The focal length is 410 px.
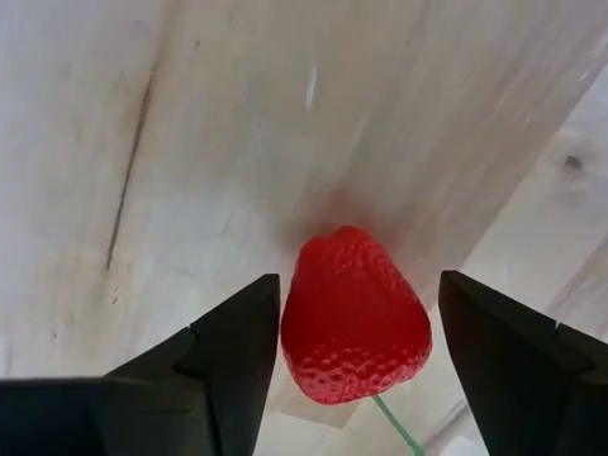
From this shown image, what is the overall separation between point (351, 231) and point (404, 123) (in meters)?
0.03

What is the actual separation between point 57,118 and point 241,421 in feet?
0.27

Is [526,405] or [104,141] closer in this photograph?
[526,405]

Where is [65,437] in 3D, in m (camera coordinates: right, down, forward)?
(-0.020, 0.018, 0.036)

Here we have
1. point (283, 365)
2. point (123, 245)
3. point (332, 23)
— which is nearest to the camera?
point (332, 23)

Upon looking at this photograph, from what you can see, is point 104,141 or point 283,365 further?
point 283,365

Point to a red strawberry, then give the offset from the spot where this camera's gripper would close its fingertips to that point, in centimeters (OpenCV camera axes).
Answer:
[355, 332], offset (-0.6, 0.5, -1.8)

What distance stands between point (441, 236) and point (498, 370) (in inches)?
1.75

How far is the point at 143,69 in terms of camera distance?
0.10 metres

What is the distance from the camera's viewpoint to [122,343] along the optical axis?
5.52 inches

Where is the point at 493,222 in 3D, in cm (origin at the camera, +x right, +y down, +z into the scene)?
(5.2, -0.2, 10.9)

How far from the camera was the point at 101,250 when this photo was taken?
0.12 m

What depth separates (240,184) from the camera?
10.9 centimetres

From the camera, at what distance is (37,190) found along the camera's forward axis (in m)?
0.11

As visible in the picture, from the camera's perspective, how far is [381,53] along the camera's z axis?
90 mm

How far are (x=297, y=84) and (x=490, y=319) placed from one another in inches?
2.59

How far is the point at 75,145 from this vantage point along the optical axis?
10.6 cm

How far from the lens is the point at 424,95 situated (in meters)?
0.09
